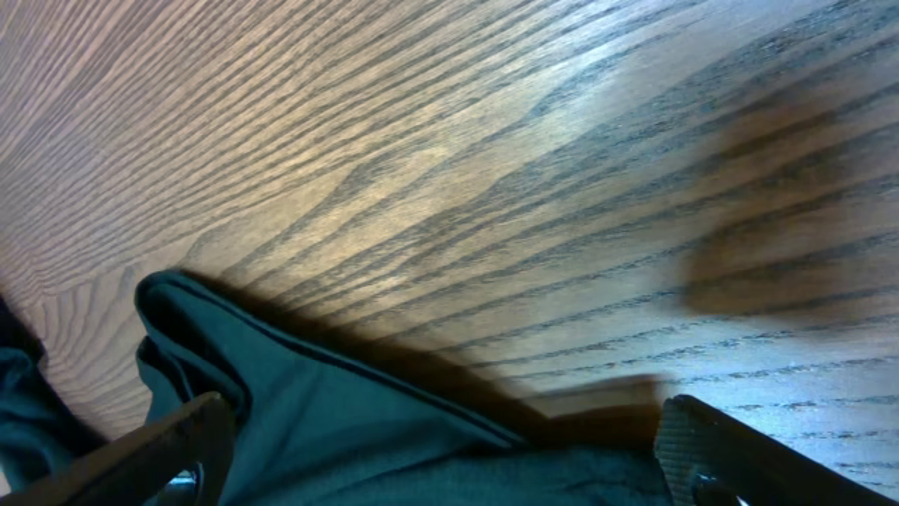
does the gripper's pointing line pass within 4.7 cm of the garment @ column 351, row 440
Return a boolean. false
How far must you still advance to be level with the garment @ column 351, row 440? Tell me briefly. About 6.6 cm along the axis.
